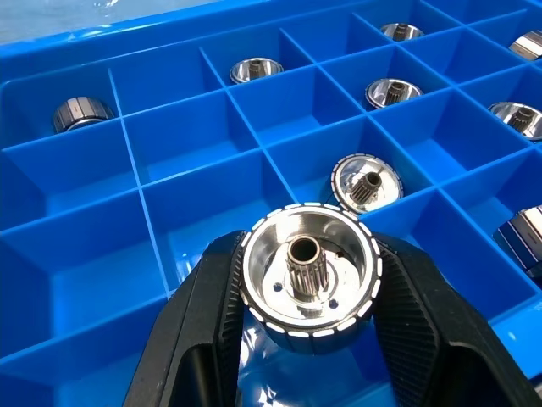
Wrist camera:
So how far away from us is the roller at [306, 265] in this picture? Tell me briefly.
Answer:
Approximately 7.9 cm.
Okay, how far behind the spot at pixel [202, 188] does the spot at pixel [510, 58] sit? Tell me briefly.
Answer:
by 4.2 cm
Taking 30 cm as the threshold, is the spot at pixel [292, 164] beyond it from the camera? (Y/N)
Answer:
N
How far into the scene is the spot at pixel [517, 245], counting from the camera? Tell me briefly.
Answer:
13.6 cm, roughly.
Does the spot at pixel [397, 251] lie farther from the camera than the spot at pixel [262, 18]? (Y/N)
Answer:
N
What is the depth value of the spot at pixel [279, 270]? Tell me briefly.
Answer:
Approximately 9.1 cm.
